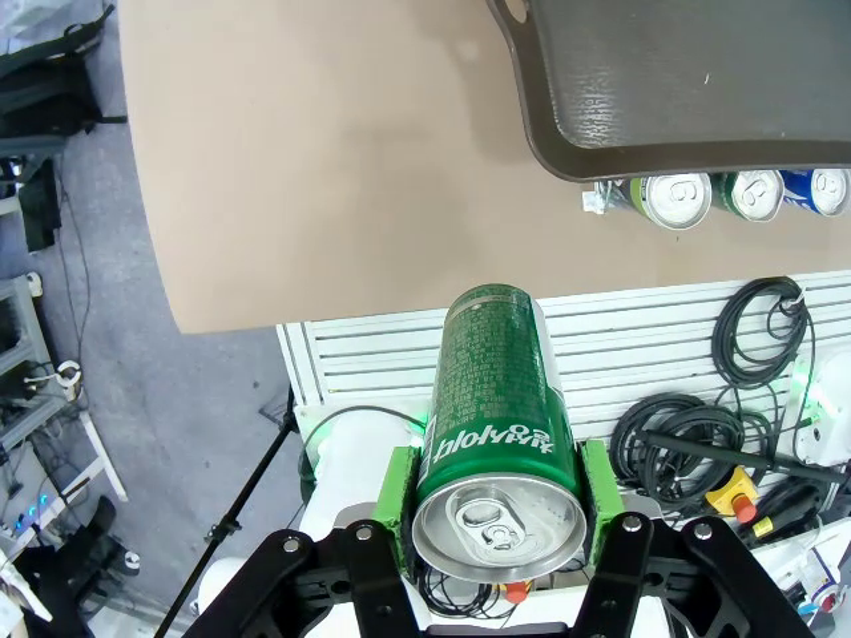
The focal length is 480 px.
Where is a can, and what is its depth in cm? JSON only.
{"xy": [500, 517], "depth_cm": 11.7}
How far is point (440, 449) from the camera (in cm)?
13.0
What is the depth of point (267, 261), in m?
0.52
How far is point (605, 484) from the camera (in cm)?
11.3
